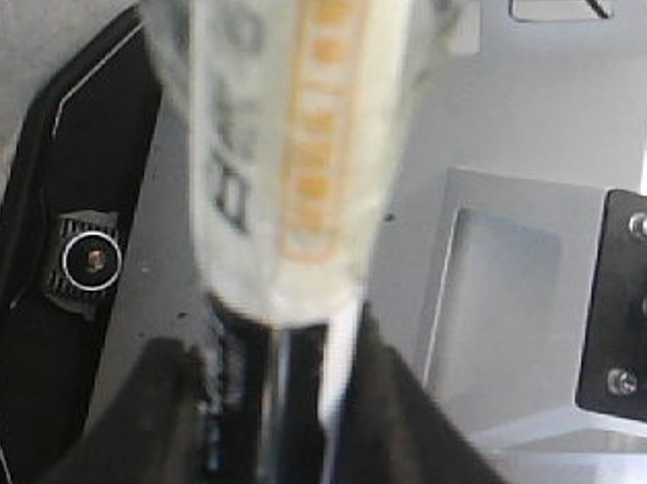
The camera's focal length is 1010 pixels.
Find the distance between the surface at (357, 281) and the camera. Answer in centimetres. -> 9.4 centimetres, roughly.
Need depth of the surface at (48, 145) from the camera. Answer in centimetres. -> Looks like 92.2 centimetres.
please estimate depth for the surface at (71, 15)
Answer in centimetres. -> The camera is 101.0 centimetres from the surface at (71, 15).
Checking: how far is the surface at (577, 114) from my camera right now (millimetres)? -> The camera is 500 millimetres from the surface at (577, 114).
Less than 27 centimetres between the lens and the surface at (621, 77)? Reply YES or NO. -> NO
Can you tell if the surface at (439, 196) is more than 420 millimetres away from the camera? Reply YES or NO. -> YES
